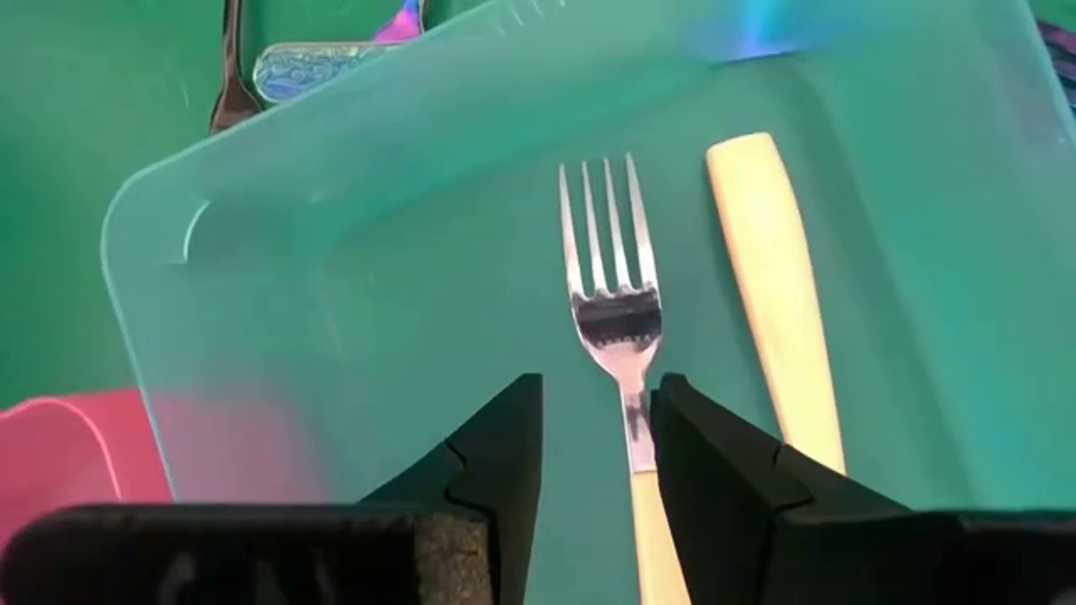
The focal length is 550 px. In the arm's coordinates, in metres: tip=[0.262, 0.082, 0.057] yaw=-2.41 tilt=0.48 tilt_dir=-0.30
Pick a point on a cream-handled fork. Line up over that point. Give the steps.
Cream-handled fork: pixel (617, 313)
Going straight down, the gripper lands at: (620, 381)
Gap right in the picture: about 0.000 m
Gap up in the picture: about 0.019 m
Picture right, in the arm's axes = (cos(yaw), sin(yaw)) = (cos(-2.41), sin(-2.41)) = (-0.744, -0.668)
Picture up, in the arm's axes = (-sin(yaw), cos(yaw)) = (0.668, -0.744)
Move = gap right * picture right + gap up * picture up = 0.000 * (-0.744, -0.668) + 0.019 * (0.668, -0.744) = (0.013, -0.014) m
Target = tip + move = (0.262, 0.082) + (0.013, -0.014) = (0.275, 0.068) m
Length of the move = sqrt(0.013^2 + (-0.014)^2) = 0.019 m
Lined up before the move (within 0.02 m)? 0.019 < 0.02, so yes
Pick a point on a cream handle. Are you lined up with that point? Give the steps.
Cream handle: pixel (748, 177)
Going straight down, the gripper lands at: (620, 381)
Gap right in the picture: about 0.034 m
Gap up in the picture: about 0.054 m
Picture right, in the arm's axes = (cos(yaw), sin(yaw)) = (cos(-2.41), sin(-2.41)) = (-0.744, -0.668)
Picture up, in the arm's axes = (-sin(yaw), cos(yaw)) = (0.668, -0.744)
Move = gap right * picture right + gap up * picture up = 0.034 * (-0.744, -0.668) + 0.054 * (0.668, -0.744) = (0.011, -0.063) m
Target = tip + move = (0.262, 0.082) + (0.011, -0.063) = (0.273, 0.019) m
Length of the move = sqrt(0.011^2 + (-0.063)^2) = 0.064 m
Lined up (within 0.02 m)? 0.064 >= 0.02, so no
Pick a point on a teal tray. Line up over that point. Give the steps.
Teal tray: pixel (333, 263)
Going straight down, the gripper lands at: (620, 381)
Gap right in the picture: about -0.096 m
Gap up in the picture: about 0.037 m
Picture right, in the arm's axes = (cos(yaw), sin(yaw)) = (cos(-2.41), sin(-2.41)) = (-0.744, -0.668)
Picture up, in the arm's axes = (-sin(yaw), cos(yaw)) = (0.668, -0.744)
Move = gap right * picture right + gap up * picture up = -0.096 * (-0.744, -0.668) + 0.037 * (0.668, -0.744) = (0.096, 0.037) m
Target = tip + move = (0.262, 0.082) + (0.096, 0.037) = (0.358, 0.119) m
Length of the move = sqrt(0.096^2 + 0.037^2) = 0.103 m
Lined up before the move (within 0.02 m)? 0.103 >= 0.02, so no
